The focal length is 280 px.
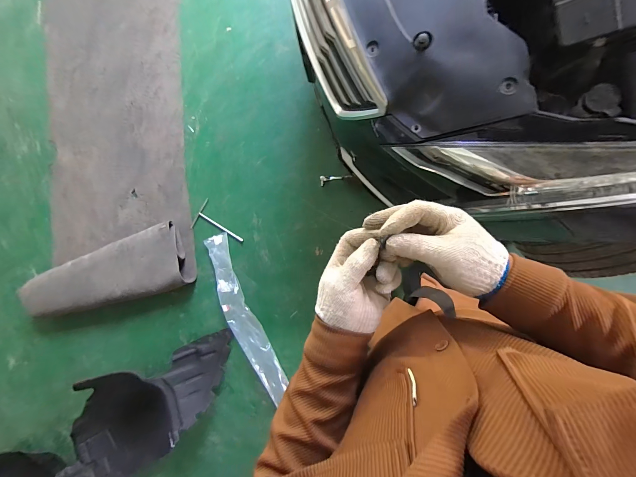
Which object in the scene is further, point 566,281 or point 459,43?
point 459,43

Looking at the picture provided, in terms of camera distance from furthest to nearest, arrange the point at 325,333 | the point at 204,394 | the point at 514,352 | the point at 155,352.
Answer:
the point at 155,352 → the point at 204,394 → the point at 325,333 → the point at 514,352

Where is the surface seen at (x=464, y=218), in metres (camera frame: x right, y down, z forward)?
(0.163, -0.022, 0.308)

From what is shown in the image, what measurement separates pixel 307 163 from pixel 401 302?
108.0 centimetres

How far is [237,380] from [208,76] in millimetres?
1657

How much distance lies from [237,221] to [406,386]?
1.346 m

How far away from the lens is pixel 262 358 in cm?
145.8

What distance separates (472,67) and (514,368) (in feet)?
1.785

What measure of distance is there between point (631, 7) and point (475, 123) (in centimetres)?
26.6

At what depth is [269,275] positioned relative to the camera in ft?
4.932

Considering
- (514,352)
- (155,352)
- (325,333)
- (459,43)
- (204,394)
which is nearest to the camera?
(514,352)

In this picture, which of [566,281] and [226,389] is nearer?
[566,281]

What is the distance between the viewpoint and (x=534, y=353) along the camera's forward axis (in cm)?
26.7

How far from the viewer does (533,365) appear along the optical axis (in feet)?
0.788

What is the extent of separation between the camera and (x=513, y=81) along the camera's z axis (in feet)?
1.685

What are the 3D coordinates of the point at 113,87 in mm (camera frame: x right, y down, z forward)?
(-1193, -881, 1621)

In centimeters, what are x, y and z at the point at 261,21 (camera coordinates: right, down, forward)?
(-30.8, -118.0, 151.1)

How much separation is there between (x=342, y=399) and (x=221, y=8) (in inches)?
76.70

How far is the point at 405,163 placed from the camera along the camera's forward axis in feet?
2.266

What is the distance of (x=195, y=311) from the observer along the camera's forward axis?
154.4 centimetres

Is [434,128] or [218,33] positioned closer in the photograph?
[434,128]

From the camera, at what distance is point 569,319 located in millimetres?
278

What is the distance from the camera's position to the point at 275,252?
1.498m
